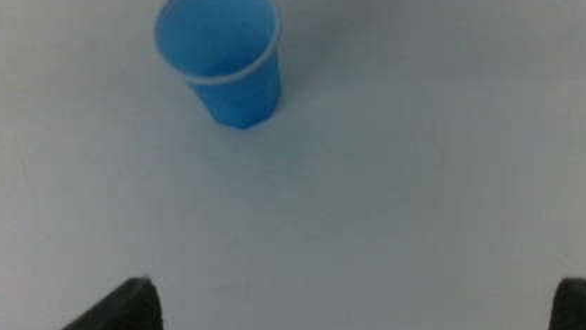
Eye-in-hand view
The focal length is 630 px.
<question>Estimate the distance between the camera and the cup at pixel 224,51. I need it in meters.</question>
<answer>0.386 m</answer>
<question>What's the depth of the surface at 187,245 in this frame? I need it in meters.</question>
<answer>0.379 m</answer>
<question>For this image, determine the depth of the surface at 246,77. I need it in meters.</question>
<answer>0.338 m</answer>
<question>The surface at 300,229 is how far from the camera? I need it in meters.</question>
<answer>0.376 m</answer>
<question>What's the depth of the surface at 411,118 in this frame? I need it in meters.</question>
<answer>0.402 m</answer>
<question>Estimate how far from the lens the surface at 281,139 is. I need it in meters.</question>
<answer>0.405 m</answer>
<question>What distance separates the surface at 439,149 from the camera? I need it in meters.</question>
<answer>0.390 m</answer>
